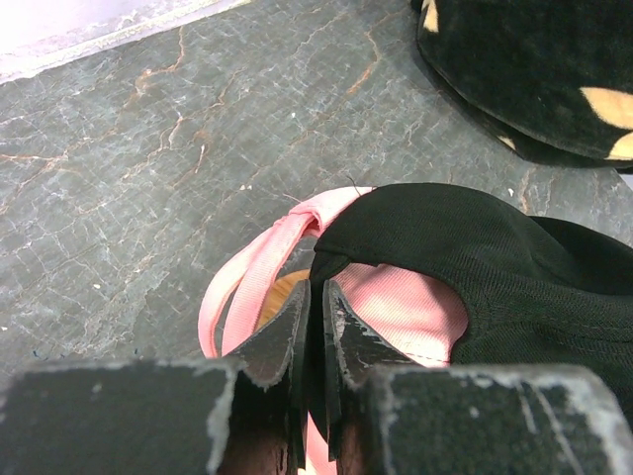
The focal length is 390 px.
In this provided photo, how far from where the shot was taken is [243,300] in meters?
0.163

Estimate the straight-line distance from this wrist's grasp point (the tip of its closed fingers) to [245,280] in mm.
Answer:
36

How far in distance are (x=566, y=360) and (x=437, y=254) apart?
0.192 ft

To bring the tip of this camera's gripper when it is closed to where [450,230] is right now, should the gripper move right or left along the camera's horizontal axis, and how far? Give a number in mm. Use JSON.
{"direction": "right", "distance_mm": 54}

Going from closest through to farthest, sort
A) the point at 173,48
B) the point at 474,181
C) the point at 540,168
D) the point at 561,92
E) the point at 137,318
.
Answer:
1. the point at 137,318
2. the point at 561,92
3. the point at 173,48
4. the point at 474,181
5. the point at 540,168

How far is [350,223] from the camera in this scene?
0.537ft

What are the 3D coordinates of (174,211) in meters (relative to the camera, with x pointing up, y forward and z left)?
(0.025, 0.374, 0.144)

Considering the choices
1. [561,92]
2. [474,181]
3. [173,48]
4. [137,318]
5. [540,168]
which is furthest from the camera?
[540,168]

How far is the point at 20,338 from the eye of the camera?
0.311 metres

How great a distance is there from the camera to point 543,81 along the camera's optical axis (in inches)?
15.47

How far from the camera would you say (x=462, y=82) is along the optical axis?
0.448 metres

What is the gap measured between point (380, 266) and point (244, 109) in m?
0.334

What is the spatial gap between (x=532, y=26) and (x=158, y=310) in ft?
1.438

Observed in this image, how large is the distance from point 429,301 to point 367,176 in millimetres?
312

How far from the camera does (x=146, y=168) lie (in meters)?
0.380

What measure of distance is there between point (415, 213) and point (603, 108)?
36.1 cm

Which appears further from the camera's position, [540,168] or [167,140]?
[540,168]

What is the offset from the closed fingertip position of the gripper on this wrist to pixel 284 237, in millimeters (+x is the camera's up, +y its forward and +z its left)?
(19, 28, 15)

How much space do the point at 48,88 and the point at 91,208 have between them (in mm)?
137

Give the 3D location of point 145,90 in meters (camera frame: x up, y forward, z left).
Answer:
(0.155, 0.406, 0.187)

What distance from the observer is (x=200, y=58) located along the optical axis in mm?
435

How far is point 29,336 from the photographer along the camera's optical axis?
313 mm

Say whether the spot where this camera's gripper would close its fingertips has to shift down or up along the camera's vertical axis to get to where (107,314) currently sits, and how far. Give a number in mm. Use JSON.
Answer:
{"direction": "down", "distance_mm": 48}

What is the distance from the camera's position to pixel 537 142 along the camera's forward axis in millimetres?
469

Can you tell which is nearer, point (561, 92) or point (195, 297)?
point (195, 297)

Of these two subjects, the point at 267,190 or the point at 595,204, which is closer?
the point at 267,190

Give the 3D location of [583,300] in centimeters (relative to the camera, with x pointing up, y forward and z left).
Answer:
(-2.3, 13.8, -9.4)
